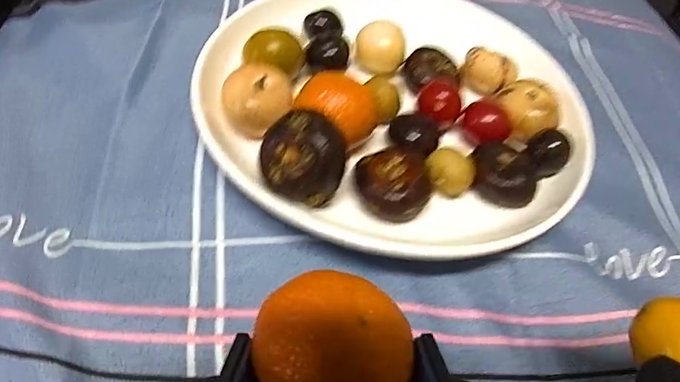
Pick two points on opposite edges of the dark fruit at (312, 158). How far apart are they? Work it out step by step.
Physical size ~ 4.3 cm
Endpoints: (262, 141), (344, 170)
Size in pixels = sqrt((344 - 262)**2 + (170 - 141)**2) = 87 px
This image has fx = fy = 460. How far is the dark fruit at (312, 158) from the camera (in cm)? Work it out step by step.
Distance = focal length * physical size / size in pixels = 460 * 4.3 / 87 = 22.7 cm
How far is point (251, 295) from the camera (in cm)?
21.9
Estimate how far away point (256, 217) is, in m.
0.241
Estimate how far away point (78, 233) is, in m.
0.225
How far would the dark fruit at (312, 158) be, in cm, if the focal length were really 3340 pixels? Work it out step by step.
Distance = focal length * physical size / size in pixels = 3340 * 4.3 / 87 = 165.1 cm
